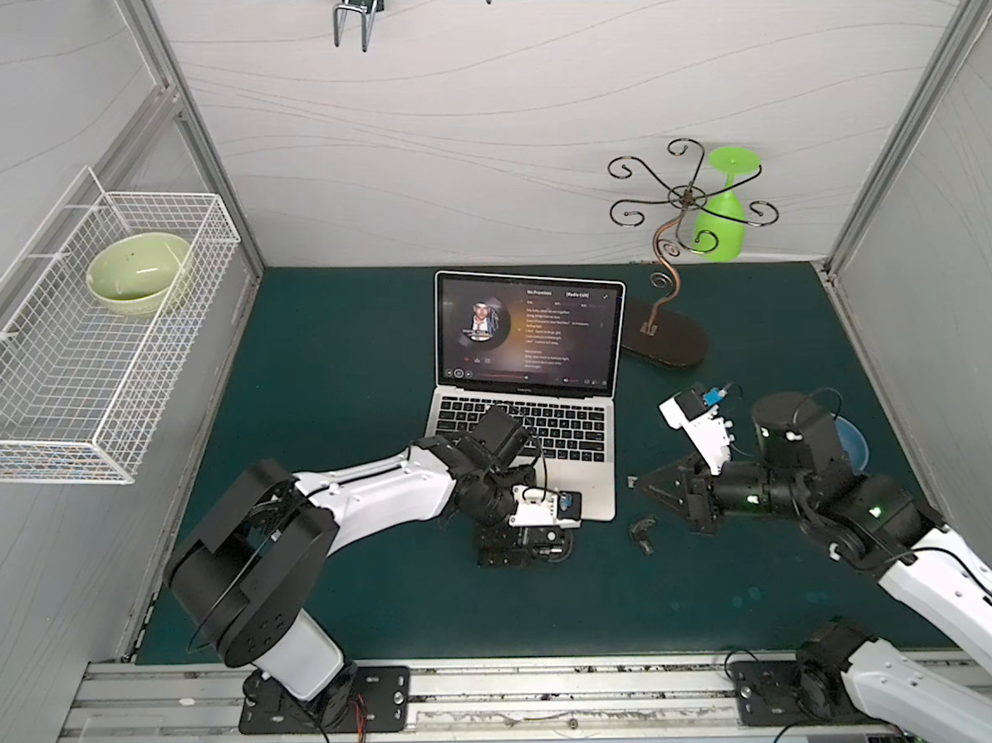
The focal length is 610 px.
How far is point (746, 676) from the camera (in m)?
0.769
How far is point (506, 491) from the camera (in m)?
0.784
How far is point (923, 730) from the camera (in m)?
0.573
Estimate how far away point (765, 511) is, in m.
0.616
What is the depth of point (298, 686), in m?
0.603
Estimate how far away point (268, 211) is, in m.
1.160
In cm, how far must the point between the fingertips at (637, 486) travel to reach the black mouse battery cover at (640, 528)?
21.5
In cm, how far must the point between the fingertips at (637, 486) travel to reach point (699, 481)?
11.0
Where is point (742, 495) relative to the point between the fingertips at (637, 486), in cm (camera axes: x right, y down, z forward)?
9.0, -1.6, -9.4
